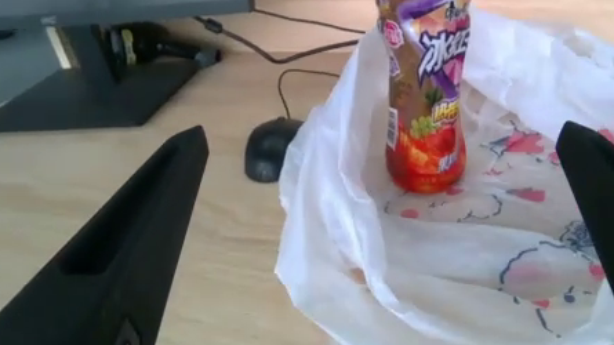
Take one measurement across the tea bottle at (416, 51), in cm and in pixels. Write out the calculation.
True size: about 5.3 cm
Edge pixels: (388, 51), (465, 51)
Apparent size = 465 - 388 = 77 px
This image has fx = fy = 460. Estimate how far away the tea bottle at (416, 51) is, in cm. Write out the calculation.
Distance from the camera = focal length * true size / apparent size = 460 * 5.3 / 77 = 31.7 cm
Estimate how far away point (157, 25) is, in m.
0.699
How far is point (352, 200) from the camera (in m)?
0.284
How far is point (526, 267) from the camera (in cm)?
28.1
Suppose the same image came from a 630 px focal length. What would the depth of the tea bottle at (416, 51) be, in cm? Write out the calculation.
Distance from the camera = focal length * true size / apparent size = 630 * 5.3 / 77 = 43.4 cm
